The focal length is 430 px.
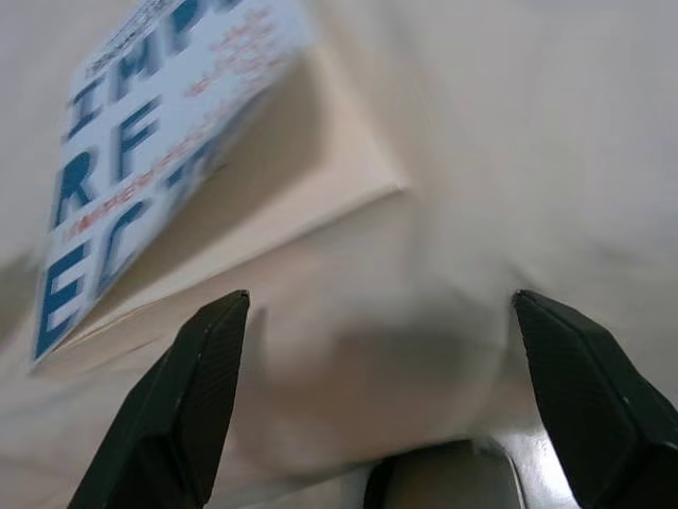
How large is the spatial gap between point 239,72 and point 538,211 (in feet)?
0.332

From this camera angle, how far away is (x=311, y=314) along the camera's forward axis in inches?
4.81

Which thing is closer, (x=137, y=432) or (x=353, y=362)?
(x=137, y=432)

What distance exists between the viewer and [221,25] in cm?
16.2

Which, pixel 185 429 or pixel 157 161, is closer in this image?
pixel 185 429

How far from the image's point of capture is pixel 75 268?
141mm

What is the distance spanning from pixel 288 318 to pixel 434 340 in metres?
0.042

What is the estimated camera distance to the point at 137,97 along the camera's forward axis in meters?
0.173

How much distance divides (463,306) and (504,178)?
35 mm

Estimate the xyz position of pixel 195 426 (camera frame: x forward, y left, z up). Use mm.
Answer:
(73, 24, -30)

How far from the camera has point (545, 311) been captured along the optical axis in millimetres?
94

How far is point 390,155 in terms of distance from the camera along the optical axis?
11.9cm

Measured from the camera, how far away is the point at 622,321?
0.377ft

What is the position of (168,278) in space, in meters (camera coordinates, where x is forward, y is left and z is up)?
(0.130, 0.051, -0.009)

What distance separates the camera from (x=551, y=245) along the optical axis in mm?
108

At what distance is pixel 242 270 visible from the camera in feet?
0.409

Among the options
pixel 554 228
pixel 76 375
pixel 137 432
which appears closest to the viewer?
pixel 137 432

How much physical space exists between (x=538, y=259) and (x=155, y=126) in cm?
13.3

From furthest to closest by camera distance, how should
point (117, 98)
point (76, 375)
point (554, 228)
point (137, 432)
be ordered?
point (117, 98) → point (76, 375) → point (554, 228) → point (137, 432)

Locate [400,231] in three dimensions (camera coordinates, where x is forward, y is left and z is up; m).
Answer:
(0.116, -0.017, 0.005)

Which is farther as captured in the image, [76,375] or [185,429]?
[76,375]

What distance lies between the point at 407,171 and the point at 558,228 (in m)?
0.041

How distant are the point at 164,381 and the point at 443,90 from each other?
0.109 meters
